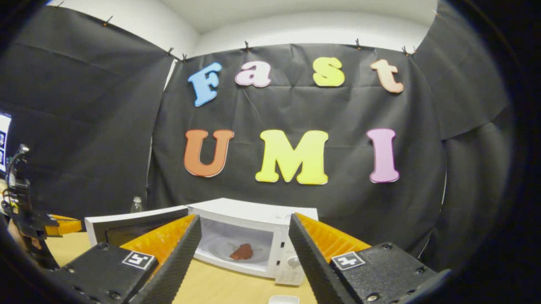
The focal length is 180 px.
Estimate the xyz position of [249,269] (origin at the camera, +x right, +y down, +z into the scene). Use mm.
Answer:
(-44, 414, 432)

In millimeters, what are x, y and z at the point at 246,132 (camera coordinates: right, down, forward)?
(-132, -122, 965)

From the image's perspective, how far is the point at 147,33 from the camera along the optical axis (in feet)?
3.596

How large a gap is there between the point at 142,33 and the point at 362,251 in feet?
7.095

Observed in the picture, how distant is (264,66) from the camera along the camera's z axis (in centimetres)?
103.4

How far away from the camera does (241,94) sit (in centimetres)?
102.0

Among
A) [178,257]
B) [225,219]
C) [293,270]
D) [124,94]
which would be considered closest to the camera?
[178,257]

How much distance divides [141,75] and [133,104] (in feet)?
0.942

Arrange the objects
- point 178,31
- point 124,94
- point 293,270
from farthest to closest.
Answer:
1. point 178,31
2. point 124,94
3. point 293,270

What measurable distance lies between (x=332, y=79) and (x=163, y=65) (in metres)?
1.248

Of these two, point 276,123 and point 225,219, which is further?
point 276,123

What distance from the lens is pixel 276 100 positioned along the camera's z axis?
979mm

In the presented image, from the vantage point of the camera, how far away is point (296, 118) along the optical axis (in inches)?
36.78

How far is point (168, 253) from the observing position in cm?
7.8

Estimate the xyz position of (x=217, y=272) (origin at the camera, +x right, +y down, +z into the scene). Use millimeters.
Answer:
(-145, 440, 426)

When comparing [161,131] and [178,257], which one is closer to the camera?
[178,257]

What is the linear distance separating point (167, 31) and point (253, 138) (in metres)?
1.870

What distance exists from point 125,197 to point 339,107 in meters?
1.465

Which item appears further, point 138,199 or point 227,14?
point 227,14

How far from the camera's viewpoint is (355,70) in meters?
0.913

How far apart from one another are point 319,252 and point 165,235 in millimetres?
107

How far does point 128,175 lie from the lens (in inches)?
33.24

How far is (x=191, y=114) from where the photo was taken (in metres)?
1.013
